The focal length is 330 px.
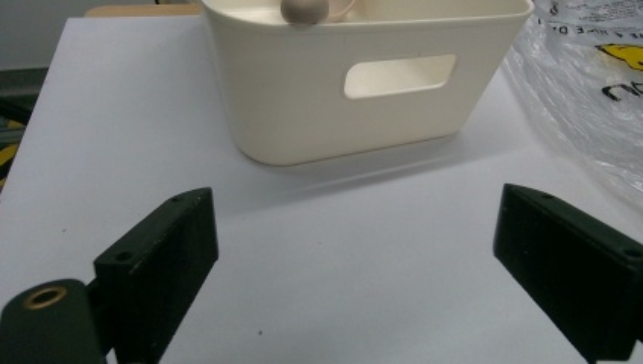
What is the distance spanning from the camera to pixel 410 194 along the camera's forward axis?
21.1 centimetres

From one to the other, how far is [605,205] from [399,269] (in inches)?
6.27

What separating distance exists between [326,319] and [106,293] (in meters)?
0.110

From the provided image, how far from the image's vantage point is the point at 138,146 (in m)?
0.219

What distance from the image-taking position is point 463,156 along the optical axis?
241mm

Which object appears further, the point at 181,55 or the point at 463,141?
the point at 181,55

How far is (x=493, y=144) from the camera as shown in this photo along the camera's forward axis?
254 millimetres

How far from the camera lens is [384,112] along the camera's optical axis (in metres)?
0.203

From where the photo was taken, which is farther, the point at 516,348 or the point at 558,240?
the point at 516,348

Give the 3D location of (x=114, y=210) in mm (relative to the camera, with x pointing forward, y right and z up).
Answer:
(184, -116, -16)

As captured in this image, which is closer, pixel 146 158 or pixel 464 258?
pixel 464 258

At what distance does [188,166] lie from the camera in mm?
211

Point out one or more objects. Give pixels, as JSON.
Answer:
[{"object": "spoon", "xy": [304, 11]}]

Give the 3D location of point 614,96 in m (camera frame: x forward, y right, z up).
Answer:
(0.324, 0.294, 0.085)

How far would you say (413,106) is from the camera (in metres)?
0.208

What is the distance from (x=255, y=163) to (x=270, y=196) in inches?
1.19

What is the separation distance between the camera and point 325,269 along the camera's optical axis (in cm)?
17.0

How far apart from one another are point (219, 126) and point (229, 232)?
0.094 m
